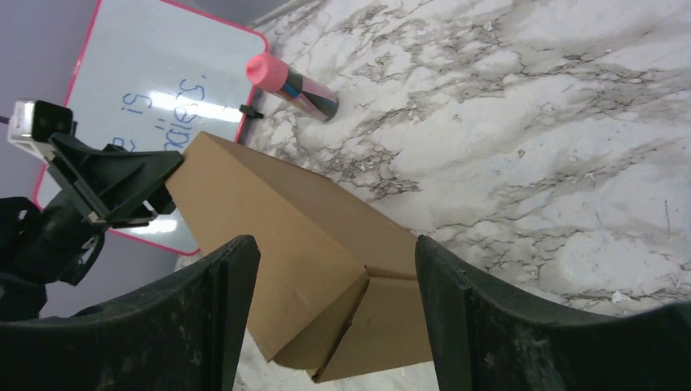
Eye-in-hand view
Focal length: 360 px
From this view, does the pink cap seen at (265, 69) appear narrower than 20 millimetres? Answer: No
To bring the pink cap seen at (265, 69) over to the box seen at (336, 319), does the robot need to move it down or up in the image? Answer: Down
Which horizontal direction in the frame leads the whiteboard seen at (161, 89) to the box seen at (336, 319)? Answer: Right
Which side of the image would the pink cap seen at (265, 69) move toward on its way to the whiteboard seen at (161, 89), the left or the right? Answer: Left
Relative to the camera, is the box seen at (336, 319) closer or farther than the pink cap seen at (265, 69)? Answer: Closer
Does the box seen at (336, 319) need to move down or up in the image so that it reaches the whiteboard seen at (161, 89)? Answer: Up
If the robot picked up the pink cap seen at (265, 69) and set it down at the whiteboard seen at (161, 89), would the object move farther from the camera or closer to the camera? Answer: Farther
